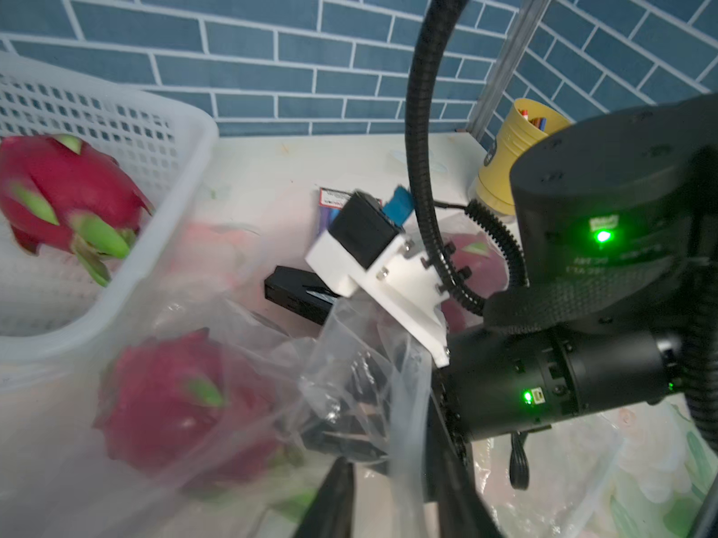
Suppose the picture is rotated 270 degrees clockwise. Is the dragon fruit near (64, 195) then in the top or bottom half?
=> bottom
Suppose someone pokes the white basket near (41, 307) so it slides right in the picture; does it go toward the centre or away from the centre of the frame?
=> toward the centre
